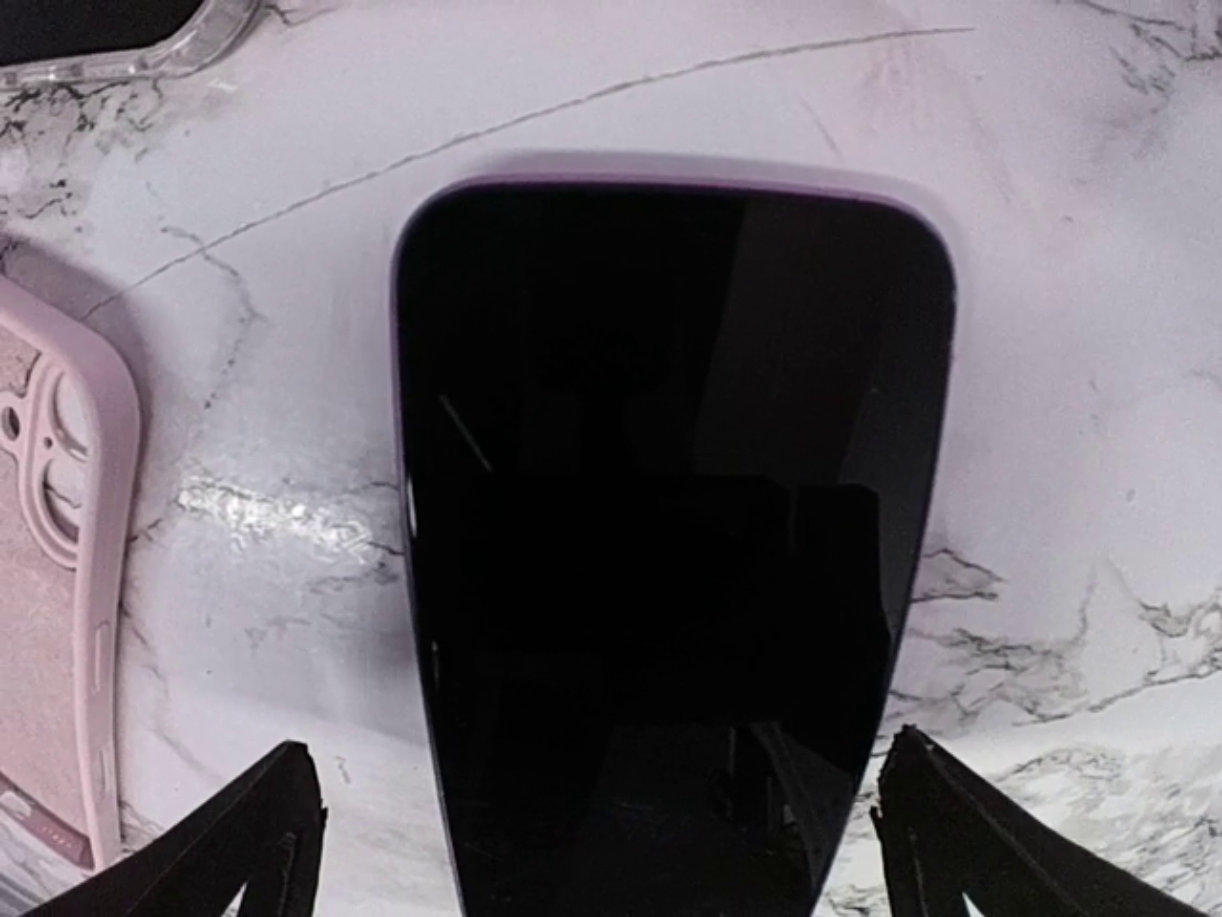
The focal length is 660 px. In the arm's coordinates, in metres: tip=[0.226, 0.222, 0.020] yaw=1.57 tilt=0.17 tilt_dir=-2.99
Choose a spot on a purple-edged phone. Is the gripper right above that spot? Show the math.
Purple-edged phone: pixel (669, 497)
Where the gripper would land: (603, 763)
Offset right in the picture ≈ 0.009 m
Offset up in the picture ≈ 0.046 m
Picture right, in the arm's axes = (cos(yaw), sin(yaw)) = (cos(1.57), sin(1.57)) = (0.001, 1.000)
Picture up, in the arm's axes = (-sin(yaw), cos(yaw)) = (-1.000, 0.001)
Move = offset right × picture right + offset up × picture up = 0.009 × (0.001, 1.000) + 0.046 × (-1.000, 0.001) = (-0.046, 0.009) m
Target = tip + move = (0.226, 0.222) + (-0.046, 0.009) = (0.180, 0.231) m
Distance to move = √((-0.046)² + 0.009²) = 0.047 m
Lined up (within 0.02 m)? 0.047 ≥ 0.02, so no
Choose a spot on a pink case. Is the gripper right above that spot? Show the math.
Pink case: pixel (58, 631)
Where the gripper would land: (603, 763)
Offset right in the picture ≈ -0.110 m
Offset up in the picture ≈ 0.015 m
Picture right, in the arm's axes = (cos(yaw), sin(yaw)) = (cos(1.57), sin(1.57)) = (0.001, 1.000)
Picture up, in the arm's axes = (-sin(yaw), cos(yaw)) = (-1.000, 0.001)
Move = offset right × picture right + offset up × picture up = -0.110 × (0.001, 1.000) + 0.015 × (-1.000, 0.001) = (-0.015, -0.110) m
Target = tip + move = (0.226, 0.222) + (-0.015, -0.110) = (0.211, 0.112) m
Distance to move = √((-0.015)² + (-0.110)²) = 0.111 m
Lined up (within 0.02 m)? 0.111 ≥ 0.02, so no
